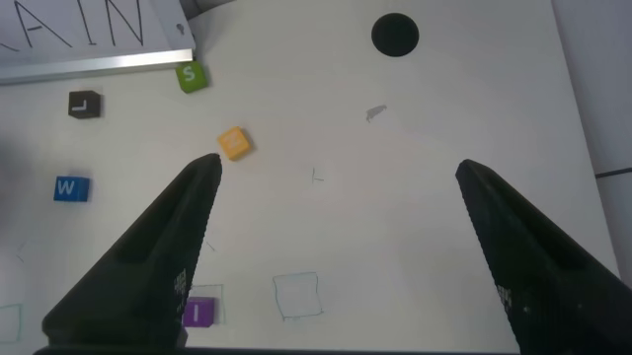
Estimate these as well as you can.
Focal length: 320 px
How much distance separates the camera from the spot at pixel 493,38? Use a full sentence. From where the picture was taken, the spot at pixel 493,38 is about 394 millimeters away.
The spot at pixel 493,38 from the spot at pixel 375,234, distance? Use a full sentence. A straight line from the spot at pixel 493,38 to the spot at pixel 375,234 would be 283 millimeters long.
Roughly how far is the spot at pixel 139,79 from the spot at pixel 548,135 in the actual scene? Use a full sentence. In the real scene, the spot at pixel 139,79 and the spot at pixel 548,135 are separated by 503 millimeters, point to point.
So how far away from us is the spot at pixel 548,135 in this picture? Use a full sentence. Along the camera's viewing axis, the spot at pixel 548,135 is 376 millimeters out.
Between the spot at pixel 224,174 and the spot at pixel 48,79, what's the distance? Use a full sentence. The Euclidean distance from the spot at pixel 224,174 to the spot at pixel 48,79 measures 259 millimeters.
What's the distance to the spot at pixel 224,174 from the camera position? Use a full sentence. The scene depth at the spot at pixel 224,174 is 383 millimeters.
